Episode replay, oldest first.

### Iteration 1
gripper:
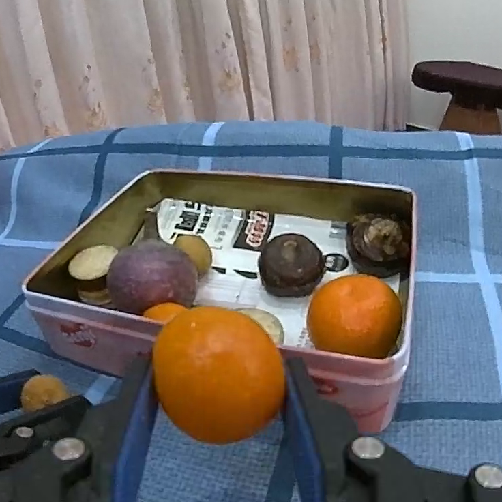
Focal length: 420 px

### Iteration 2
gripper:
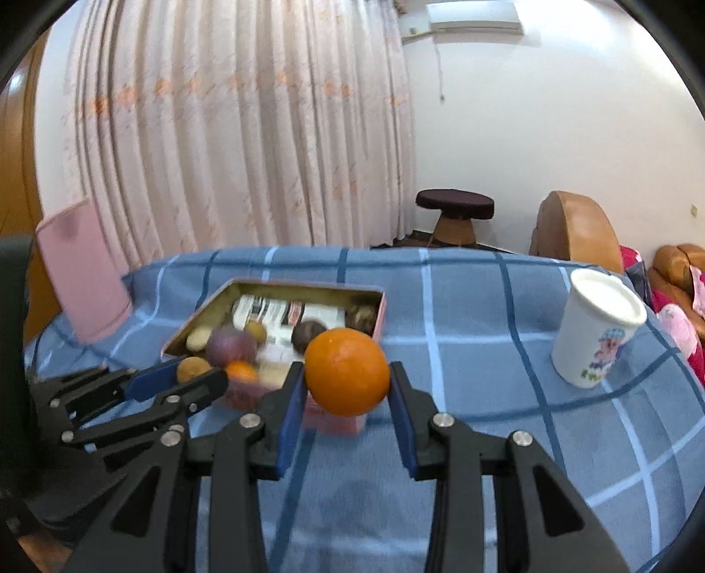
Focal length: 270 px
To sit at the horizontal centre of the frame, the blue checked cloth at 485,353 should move left.
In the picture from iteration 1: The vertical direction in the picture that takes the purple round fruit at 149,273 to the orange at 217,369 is down.
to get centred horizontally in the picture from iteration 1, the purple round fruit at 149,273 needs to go right.
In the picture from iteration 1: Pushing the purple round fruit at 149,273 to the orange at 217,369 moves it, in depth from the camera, closer
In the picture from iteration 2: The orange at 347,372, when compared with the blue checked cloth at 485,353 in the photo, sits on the left.
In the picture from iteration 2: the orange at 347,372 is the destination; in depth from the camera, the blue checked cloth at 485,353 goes closer
